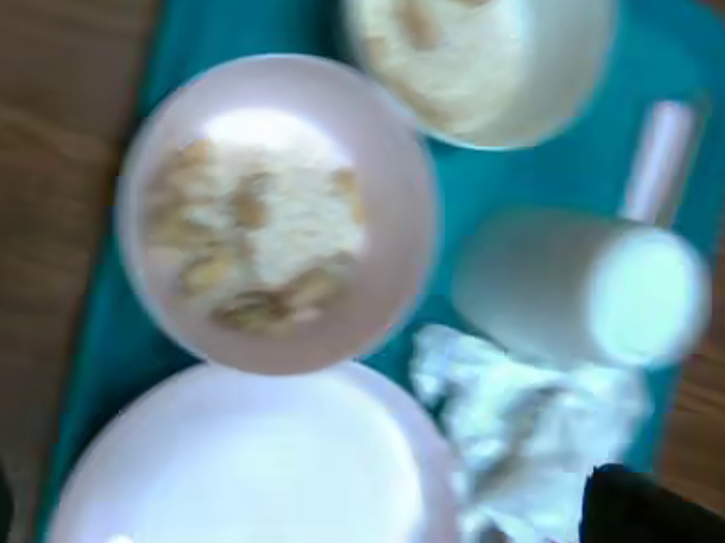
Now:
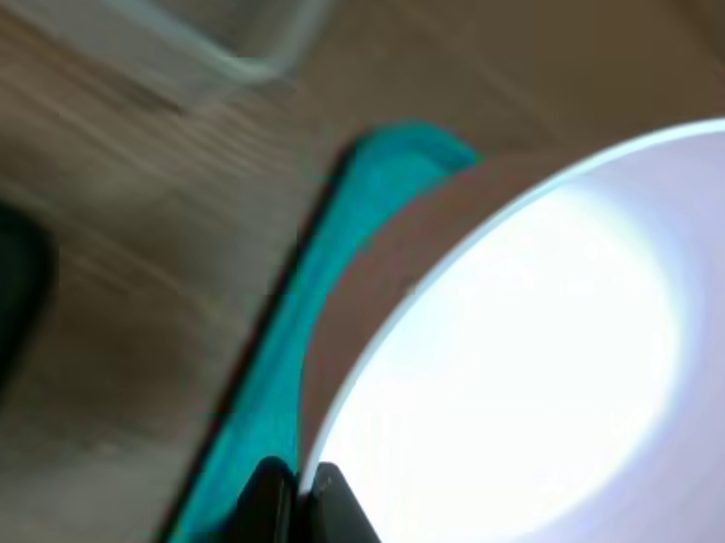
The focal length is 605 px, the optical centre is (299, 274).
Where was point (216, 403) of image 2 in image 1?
[89, 253]
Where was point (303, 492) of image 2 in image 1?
on the gripper
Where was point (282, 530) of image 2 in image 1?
on the gripper
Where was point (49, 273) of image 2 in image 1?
out of view
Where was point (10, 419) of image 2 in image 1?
out of view
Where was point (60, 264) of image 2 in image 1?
out of view
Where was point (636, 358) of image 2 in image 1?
out of view
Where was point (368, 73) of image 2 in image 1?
out of view
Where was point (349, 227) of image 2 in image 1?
out of view
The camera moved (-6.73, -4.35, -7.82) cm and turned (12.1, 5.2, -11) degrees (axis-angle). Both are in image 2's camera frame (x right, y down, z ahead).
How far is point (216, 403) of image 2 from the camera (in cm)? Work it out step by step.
Match in image 1: (89, 253)
Lens distortion: small
Corrected for the turn = (89, 253) rotated by (-12.1, -5.2, 11) degrees = (19, 335)
Shift in x = 19 - 216 = -197 px
Pixels from centre = 19 - 299 = -280 px
Depth = (focal length * move right - pixels from centre * move ahead) / shift = (605 * (-6.73) - (-280) * (-7.82)) / (-197) = (-4071.65 - 2189.6) / (-197) = -6261.25 / (-197) = 31.8 cm
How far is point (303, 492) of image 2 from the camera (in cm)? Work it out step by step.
Match in image 1: it moves with the camera, so can't triangulate
Estimated depth ~ 8.1 cm
